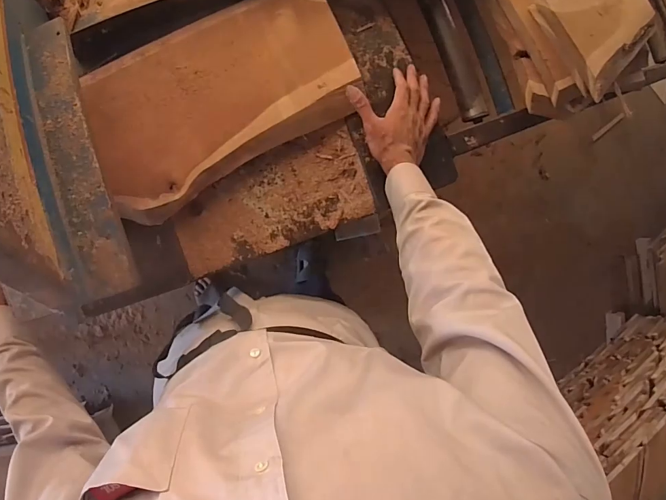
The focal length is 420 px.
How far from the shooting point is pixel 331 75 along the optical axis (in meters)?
0.596

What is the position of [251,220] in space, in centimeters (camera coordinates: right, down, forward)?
(-12.4, -4.5, 62.6)

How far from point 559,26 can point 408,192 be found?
1.503 feet

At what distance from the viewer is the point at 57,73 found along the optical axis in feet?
1.302

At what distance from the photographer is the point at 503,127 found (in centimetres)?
73.5

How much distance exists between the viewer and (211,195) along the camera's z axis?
603 millimetres

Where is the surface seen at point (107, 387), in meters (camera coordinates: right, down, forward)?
(-0.867, 0.575, 1.427)

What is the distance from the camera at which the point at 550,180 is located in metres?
1.896

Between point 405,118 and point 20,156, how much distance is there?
0.526m

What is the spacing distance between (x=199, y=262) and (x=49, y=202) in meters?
0.258

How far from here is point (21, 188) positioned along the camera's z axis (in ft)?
1.046

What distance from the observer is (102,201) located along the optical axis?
421 millimetres

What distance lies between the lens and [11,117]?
0.324 m

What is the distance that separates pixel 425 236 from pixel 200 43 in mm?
426

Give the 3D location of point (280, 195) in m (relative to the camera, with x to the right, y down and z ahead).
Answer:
(-0.081, -0.085, 0.637)

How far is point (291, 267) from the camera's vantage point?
5.256ft
